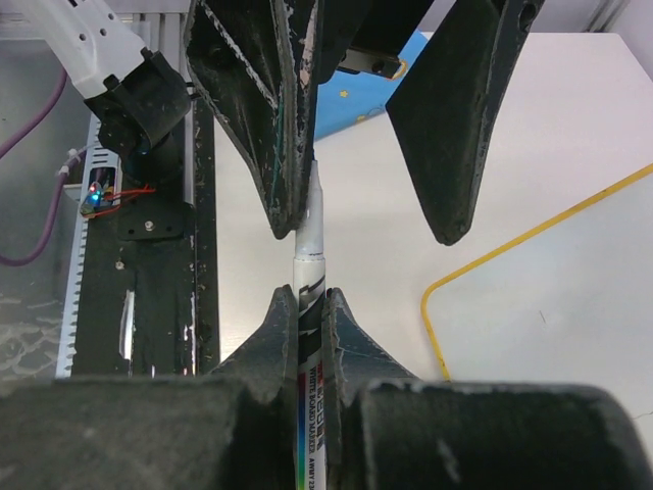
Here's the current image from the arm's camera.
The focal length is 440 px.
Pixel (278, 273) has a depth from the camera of 484 mm.
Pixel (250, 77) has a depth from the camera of 139 mm.
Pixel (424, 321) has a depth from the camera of 441 mm.
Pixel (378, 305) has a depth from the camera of 476 mm.
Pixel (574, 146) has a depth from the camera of 629 mm.
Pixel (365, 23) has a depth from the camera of 185 mm.
